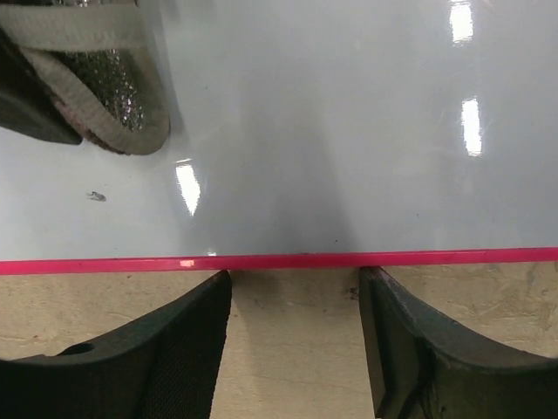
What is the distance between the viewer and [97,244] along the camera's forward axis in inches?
5.99

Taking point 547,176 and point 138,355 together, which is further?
point 547,176

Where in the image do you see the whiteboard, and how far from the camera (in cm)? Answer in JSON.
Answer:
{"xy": [337, 131], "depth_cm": 12.9}

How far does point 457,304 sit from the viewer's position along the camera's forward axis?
149 mm

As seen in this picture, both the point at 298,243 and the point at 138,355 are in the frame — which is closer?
the point at 138,355

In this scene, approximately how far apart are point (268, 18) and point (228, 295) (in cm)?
9.7

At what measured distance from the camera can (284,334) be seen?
0.16 m

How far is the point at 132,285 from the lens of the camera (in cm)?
15.8

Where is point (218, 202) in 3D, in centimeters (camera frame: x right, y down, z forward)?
(-2.2, -0.3, 14.2)

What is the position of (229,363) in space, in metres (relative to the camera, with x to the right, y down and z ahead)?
(-0.021, 0.068, 0.167)

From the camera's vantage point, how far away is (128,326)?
94 millimetres

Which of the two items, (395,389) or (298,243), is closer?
(395,389)

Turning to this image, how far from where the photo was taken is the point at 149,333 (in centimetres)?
8.8

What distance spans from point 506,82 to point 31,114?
0.14 m

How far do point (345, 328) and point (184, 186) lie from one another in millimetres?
87

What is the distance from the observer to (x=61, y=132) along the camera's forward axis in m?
0.11

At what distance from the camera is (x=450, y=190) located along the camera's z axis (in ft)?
0.43

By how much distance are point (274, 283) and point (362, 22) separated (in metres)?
0.10
